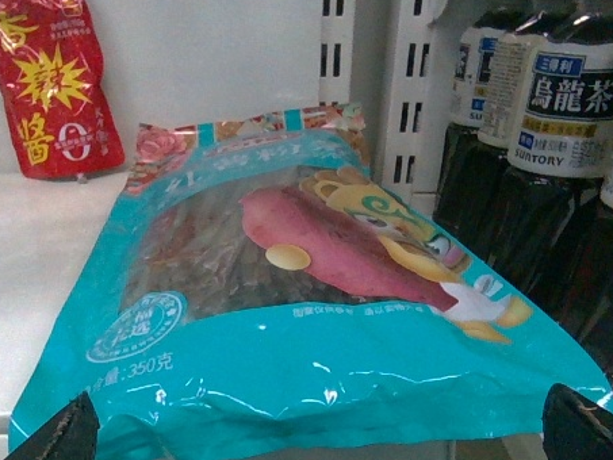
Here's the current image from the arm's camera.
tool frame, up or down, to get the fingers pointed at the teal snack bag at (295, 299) down
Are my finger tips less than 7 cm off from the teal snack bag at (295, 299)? no
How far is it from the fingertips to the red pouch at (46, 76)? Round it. 0.44 m
